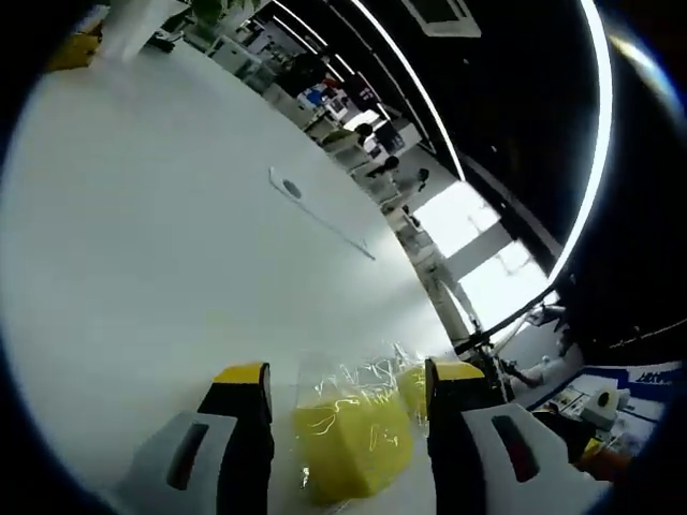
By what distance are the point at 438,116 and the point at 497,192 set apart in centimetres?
201.8

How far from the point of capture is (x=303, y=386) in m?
0.146

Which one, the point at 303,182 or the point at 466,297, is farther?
the point at 466,297

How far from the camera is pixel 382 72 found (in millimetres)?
4423

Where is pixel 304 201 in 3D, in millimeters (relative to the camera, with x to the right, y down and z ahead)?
(-72, -93, 366)

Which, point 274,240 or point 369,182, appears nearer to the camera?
point 274,240

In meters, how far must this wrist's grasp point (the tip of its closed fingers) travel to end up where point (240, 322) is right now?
0.072

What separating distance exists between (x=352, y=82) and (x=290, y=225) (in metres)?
3.274

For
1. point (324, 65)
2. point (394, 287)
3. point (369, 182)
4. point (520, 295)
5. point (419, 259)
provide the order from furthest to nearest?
point (419, 259) > point (520, 295) > point (369, 182) > point (324, 65) > point (394, 287)

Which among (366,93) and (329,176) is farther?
(366,93)

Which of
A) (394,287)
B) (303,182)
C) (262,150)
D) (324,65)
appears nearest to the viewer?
(262,150)

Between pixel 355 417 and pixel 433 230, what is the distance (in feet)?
18.872

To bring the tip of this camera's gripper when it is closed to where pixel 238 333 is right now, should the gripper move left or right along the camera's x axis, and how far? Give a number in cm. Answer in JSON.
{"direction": "left", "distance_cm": 6.9}

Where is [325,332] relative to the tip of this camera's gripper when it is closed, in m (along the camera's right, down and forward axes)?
(-0.019, 0.022, 0.087)

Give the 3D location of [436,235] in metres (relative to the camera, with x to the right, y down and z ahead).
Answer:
(2.182, -0.538, 5.307)

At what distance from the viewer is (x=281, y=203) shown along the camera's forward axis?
0.296m

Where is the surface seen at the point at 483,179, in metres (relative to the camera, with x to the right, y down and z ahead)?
(3.090, -1.766, 4.300)

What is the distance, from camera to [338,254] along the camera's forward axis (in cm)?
35.2

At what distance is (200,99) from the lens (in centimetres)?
25.4

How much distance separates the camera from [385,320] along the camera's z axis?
35.1cm

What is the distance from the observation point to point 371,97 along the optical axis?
272.7 centimetres

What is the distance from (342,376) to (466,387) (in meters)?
0.139

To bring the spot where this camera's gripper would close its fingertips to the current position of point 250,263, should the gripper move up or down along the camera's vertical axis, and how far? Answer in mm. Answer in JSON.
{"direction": "up", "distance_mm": 45}

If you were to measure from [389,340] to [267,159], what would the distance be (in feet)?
1.154

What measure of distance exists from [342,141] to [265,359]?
263.8cm

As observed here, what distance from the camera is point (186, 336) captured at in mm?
98

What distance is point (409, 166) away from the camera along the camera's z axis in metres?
6.150
